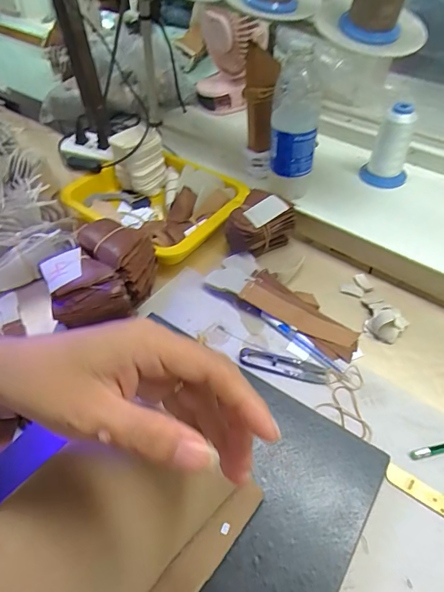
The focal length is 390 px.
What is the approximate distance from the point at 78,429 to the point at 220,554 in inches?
8.31

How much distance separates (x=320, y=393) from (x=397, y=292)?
18.5cm

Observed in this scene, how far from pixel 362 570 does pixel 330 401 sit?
5.83 inches

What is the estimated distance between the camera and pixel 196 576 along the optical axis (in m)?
0.300

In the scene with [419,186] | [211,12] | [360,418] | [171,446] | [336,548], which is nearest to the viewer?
[171,446]

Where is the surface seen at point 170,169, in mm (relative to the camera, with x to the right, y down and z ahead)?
(-85, -210, 655)

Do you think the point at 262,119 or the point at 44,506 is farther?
the point at 262,119

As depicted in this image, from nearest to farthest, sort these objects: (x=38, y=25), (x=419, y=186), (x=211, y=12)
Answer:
(x=419, y=186), (x=211, y=12), (x=38, y=25)

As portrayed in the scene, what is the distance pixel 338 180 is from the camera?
61.5 centimetres

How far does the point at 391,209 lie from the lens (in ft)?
1.936

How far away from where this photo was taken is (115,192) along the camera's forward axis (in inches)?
26.05

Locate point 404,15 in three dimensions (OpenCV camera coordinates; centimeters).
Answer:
(21.2, -32.6, 45.9)

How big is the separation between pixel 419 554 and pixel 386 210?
0.438 m

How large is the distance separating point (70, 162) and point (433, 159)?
583 mm

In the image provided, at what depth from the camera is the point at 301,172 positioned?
560 mm

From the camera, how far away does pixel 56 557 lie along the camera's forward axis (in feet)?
0.701

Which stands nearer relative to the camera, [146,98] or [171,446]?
[171,446]

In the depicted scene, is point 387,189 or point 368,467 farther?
point 387,189

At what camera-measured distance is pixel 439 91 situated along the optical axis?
755 millimetres

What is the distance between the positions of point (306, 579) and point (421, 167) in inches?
22.83

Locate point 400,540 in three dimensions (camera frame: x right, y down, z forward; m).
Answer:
(0.152, 0.209, 0.337)

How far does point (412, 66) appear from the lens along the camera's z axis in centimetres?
90.9

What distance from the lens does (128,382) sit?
18.4cm
